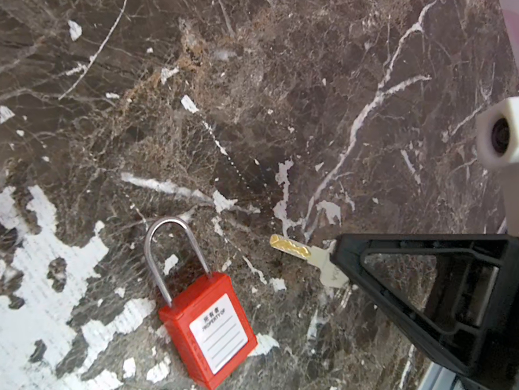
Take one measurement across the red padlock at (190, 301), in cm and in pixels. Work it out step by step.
Actual size: about 4.1 cm
Opposite edges: (160, 318), (230, 281)
Size in the image = sqrt((230 - 160)^2 + (318 - 281)^2) = 79 px
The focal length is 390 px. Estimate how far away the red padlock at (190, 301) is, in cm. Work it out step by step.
Distance from the camera = focal length * actual size / size in the image = 390 * 4.1 / 79 = 20.2 cm
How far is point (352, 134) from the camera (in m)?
0.308
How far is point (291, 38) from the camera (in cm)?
27.4
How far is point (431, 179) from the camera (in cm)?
37.4
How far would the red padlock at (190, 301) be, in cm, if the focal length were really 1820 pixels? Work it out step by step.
Distance from the camera = focal length * actual size / size in the image = 1820 * 4.1 / 79 = 94.5 cm
